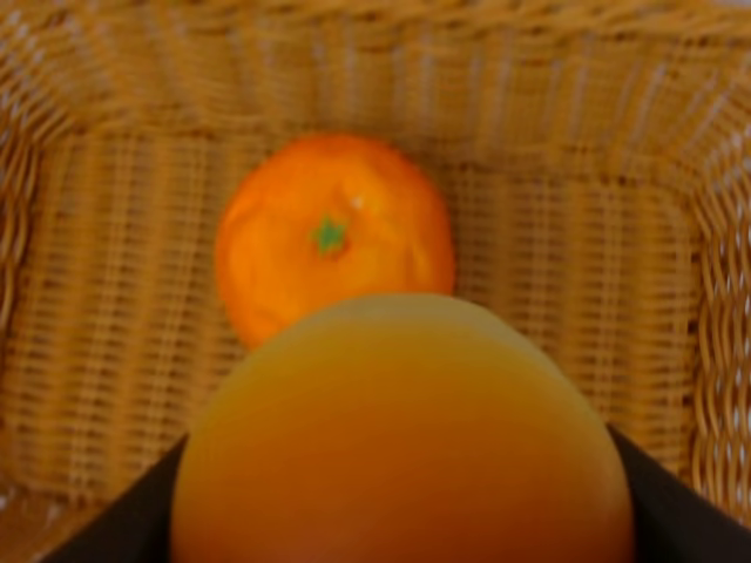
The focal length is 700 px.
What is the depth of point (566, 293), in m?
0.248
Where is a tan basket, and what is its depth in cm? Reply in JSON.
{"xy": [580, 129], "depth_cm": 24.2}
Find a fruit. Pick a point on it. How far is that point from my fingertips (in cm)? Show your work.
Where the fingertips would meet: pixel (401, 467), depth ≈ 12.0 cm
Fruit: pixel (337, 219), depth ≈ 20.0 cm
Ahead = object depth - fingertip depth = 20.0 - 12.0 = 8.0 cm
Right of the fingertips ≈ -1.5 cm
Down from the fingertips ≈ -5.0 cm
Straight-line distance = √(ahead² + right² + down²) = √(8.0² + (-1.5)² + (-5.0)²) = 9.6 cm
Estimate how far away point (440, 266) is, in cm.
20.9
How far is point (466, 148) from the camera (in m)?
0.249
